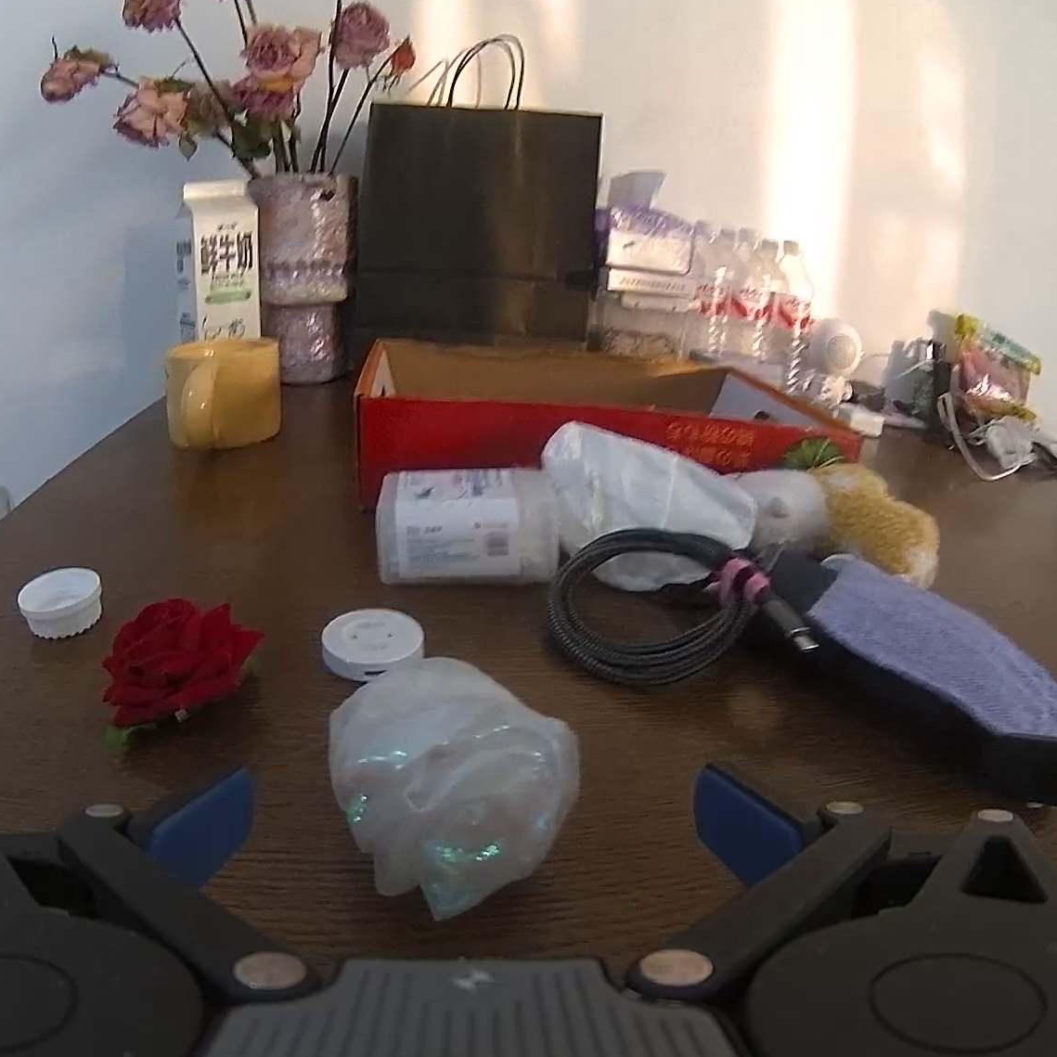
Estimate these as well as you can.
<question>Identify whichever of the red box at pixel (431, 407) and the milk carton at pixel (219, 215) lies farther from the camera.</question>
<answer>milk carton</answer>
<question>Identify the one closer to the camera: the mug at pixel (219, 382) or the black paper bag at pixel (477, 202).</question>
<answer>mug</answer>
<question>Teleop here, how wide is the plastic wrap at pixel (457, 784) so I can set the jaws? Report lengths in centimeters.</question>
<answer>5.5</answer>
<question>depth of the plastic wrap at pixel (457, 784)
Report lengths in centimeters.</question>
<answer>14.3</answer>
